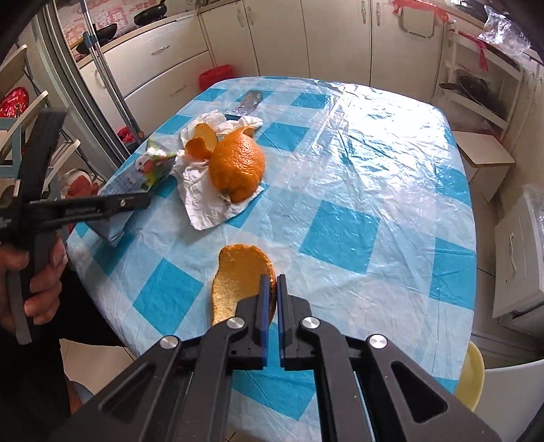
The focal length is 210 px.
I'd like the distance from the camera to the spot at (115, 233). A rough figure will do. Spell it out. Eighteen centimetres
I'd like the distance from the camera to the spot at (124, 326). A rough figure will do. Spell it out. Fourteen centimetres
I'd like the distance from the camera to the spot at (102, 291). A rough figure will do. Spell it out. Seventeen centimetres
